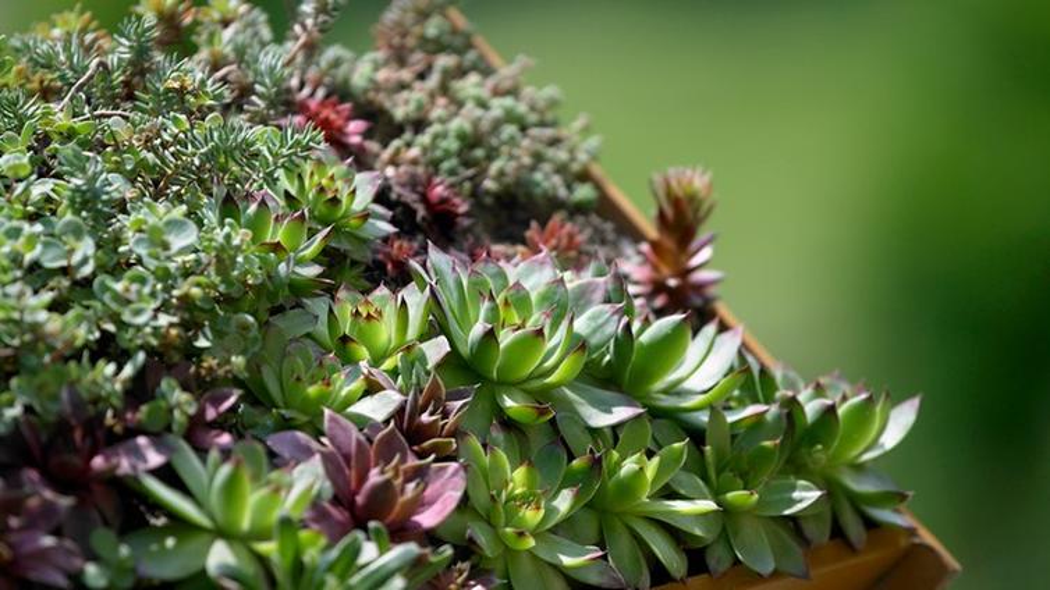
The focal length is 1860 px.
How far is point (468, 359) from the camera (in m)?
0.583
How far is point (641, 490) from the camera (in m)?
0.574
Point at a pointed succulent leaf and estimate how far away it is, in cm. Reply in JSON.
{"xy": [595, 404], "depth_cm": 59.6}
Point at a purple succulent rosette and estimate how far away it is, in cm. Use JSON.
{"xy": [373, 480], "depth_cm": 51.8}
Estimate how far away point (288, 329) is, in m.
0.569
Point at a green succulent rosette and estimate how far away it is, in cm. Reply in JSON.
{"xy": [521, 338], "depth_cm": 56.9}
